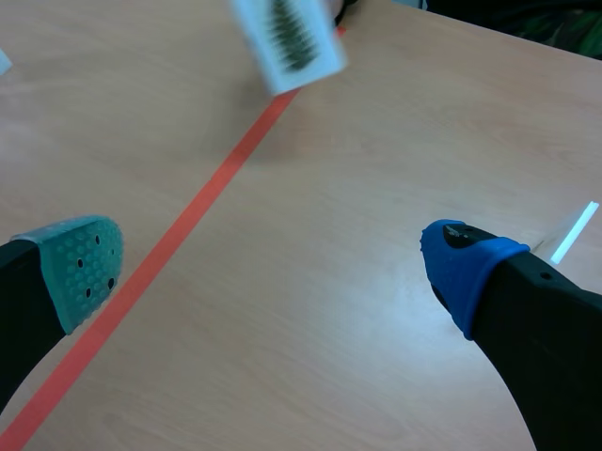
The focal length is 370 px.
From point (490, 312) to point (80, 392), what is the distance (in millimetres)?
327

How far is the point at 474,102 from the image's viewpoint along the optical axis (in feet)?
1.46

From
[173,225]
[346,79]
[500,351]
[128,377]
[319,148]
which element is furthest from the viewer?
[346,79]

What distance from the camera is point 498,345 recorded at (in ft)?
0.28

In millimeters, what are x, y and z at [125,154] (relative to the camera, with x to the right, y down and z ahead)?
(-203, -77, 408)

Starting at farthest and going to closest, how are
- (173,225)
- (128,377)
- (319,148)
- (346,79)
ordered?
(346,79), (319,148), (173,225), (128,377)

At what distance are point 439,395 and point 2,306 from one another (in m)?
0.30

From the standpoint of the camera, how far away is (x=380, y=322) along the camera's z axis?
31.9 centimetres

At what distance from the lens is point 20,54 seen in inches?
19.23

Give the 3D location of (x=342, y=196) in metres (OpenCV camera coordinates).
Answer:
(0.037, -0.028, 0.381)

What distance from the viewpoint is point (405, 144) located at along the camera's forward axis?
0.41 m

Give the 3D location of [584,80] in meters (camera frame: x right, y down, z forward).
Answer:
(0.357, -0.184, 0.466)

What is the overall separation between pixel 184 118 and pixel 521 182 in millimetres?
386

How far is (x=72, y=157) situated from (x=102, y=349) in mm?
224

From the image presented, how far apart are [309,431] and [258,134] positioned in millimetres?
303

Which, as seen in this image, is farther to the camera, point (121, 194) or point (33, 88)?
point (33, 88)

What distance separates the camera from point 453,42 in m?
0.50

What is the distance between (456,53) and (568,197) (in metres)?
0.24

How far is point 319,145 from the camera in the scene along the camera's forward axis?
0.41 meters

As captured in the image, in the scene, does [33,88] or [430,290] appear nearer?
[430,290]

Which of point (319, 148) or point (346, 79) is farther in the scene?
point (346, 79)

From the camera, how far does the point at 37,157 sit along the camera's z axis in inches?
15.97

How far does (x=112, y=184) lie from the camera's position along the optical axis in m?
0.39
